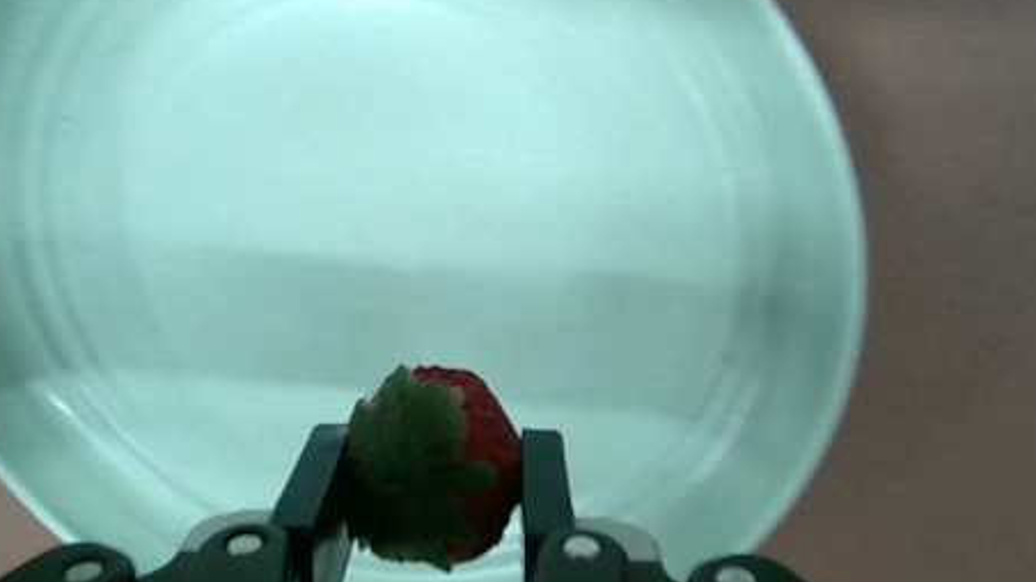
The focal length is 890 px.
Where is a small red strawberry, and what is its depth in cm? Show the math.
Location: (438, 459)
Opposite edges: (426, 561), (438, 367)
Apparent span = √((438 − 426)² + (561 − 367)²) = 194 px
Actual span ≈ 3.1 cm
Depth = focal length × actual span ÷ apparent span = 890 × 3.1 ÷ 194 = 14.2 cm
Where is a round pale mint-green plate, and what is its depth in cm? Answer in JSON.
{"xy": [95, 191], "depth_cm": 19.9}
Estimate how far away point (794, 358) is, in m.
0.18
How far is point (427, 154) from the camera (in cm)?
18.9
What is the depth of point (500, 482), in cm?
14.3
